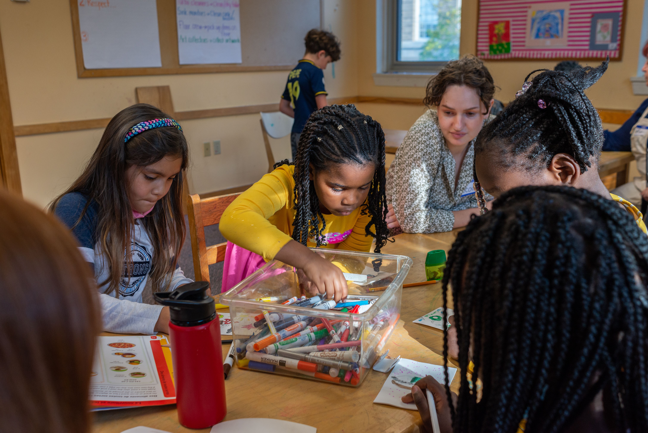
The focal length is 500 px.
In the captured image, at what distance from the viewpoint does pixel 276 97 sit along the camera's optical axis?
15.5ft

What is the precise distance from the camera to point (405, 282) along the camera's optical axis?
1275mm

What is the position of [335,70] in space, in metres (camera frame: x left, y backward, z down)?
(-0.12, -5.21, -1.53)

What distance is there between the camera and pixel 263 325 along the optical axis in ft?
2.86

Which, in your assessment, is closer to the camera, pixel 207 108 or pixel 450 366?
pixel 450 366

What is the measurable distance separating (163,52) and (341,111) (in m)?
3.03

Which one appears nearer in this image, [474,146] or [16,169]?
[474,146]

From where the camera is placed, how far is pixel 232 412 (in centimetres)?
76

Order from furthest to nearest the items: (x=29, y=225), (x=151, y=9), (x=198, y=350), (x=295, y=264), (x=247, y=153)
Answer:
(x=247, y=153)
(x=151, y=9)
(x=295, y=264)
(x=198, y=350)
(x=29, y=225)

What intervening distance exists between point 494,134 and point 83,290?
966 millimetres

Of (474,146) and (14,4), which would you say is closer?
(474,146)

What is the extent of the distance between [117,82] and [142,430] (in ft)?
11.4

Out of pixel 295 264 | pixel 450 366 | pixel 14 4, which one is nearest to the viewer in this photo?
pixel 450 366

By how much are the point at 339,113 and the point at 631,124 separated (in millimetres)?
2656

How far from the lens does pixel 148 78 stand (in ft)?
12.5

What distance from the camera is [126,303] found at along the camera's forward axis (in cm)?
101

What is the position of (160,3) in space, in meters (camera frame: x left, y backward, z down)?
(1.24, -3.77, -1.62)

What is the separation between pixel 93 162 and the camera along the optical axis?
1249 millimetres

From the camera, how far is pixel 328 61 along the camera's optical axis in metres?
4.09

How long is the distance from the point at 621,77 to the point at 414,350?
3772 millimetres

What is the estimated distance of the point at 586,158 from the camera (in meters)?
1.08

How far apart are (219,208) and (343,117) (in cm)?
48

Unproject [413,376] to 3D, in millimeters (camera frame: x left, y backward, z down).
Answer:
(-153, -853, 274)
